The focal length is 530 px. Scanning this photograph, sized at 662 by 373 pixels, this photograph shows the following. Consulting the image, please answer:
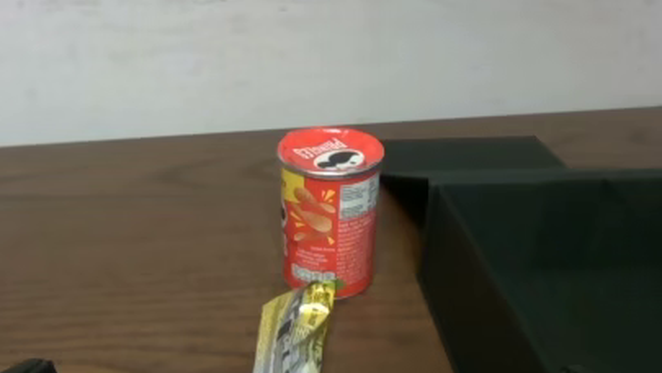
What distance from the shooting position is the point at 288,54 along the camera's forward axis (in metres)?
0.61

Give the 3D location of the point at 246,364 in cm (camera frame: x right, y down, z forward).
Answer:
(-5.1, 10.7, 31.4)

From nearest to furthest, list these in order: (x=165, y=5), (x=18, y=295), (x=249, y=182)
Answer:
1. (x=18, y=295)
2. (x=249, y=182)
3. (x=165, y=5)

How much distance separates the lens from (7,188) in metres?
0.49

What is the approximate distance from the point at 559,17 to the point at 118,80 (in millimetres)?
521

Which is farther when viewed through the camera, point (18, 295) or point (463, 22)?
point (463, 22)

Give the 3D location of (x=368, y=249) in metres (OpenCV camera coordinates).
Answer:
(0.025, 0.043, 0.363)

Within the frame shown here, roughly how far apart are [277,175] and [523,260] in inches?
9.57

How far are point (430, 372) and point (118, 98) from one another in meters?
0.46

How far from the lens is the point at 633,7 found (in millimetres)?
662

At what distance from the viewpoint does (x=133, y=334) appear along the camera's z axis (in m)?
0.33

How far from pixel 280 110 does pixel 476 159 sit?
9.19 inches

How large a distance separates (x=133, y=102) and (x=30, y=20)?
5.17 inches

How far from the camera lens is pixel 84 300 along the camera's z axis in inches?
14.03

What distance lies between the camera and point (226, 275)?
387 mm

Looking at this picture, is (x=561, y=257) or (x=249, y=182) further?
(x=249, y=182)

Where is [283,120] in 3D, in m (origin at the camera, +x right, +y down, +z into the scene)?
(-0.059, -0.080, 0.644)

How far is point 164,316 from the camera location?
1.137 ft

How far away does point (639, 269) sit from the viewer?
40.5 centimetres

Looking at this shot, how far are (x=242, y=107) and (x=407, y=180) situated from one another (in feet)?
0.81

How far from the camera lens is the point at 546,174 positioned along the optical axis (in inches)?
14.53

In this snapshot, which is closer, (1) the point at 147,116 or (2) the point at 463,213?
(2) the point at 463,213

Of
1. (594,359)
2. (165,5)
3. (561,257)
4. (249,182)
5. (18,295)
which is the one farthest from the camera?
(165,5)
